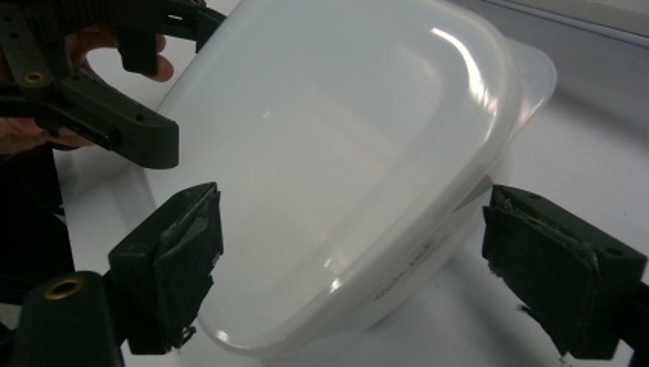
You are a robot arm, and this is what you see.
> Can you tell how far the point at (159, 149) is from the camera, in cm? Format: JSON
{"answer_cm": 13}
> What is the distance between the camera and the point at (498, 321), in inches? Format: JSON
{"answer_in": 5}
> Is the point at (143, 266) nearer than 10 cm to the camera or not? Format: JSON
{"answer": true}
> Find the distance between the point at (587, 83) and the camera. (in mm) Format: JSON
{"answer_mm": 145}
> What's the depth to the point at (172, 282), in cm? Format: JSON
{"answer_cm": 7}
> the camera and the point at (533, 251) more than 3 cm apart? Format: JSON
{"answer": true}
